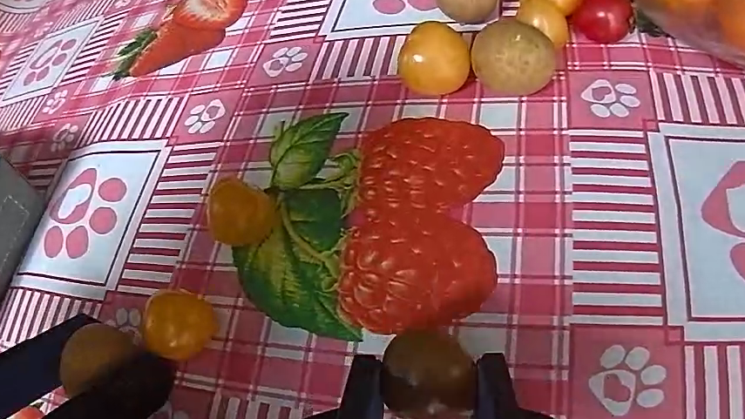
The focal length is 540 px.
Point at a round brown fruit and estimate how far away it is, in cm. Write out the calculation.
Pixel: (513, 57)
Endpoints: (471, 57), (557, 57)
Span in the image = 557 - 471 = 86 px
True span: about 2.7 cm
Distance from the camera = focal length * true span / span in the image = 540 * 2.7 / 86 = 17.0 cm
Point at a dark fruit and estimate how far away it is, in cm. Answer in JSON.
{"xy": [426, 368], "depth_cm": 11.4}
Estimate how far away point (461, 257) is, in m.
0.149
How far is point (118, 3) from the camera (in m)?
0.290
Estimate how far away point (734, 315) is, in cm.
12.4
